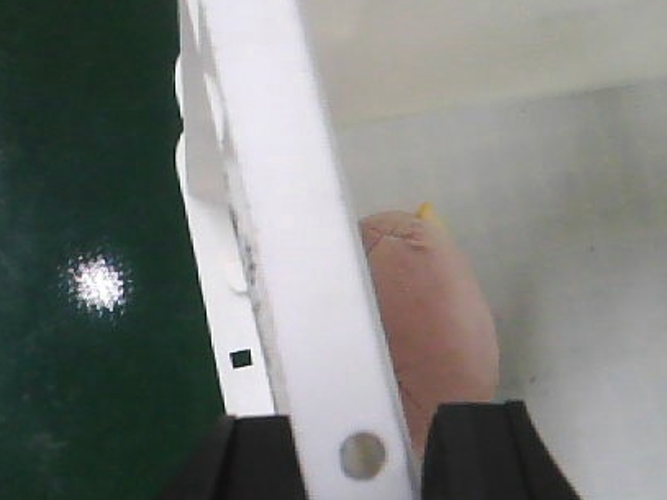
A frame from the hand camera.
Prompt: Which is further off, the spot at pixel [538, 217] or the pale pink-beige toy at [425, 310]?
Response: The spot at pixel [538, 217].

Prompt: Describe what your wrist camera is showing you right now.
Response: I'm looking down at the white edge of a pale container, with my dark gripper fingers on either side of it at the bottom of the view. A rounded, pinkish object lies inside, partly hidden behind the edge. To the left is a dark green, shiny surface with a bright reflection on it.

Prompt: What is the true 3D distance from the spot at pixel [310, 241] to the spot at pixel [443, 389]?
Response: About 0.187 metres.

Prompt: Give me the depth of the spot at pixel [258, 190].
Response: About 0.114 metres.

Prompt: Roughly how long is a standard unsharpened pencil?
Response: A standard unsharpened pencil is about 19 centimetres long.

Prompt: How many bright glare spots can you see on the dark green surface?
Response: There is one bright glare spot on the dark green surface.

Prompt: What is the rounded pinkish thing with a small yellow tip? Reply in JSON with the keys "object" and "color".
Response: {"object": "soft-looking rounded object, possibly a toy", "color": "pinkish beige"}

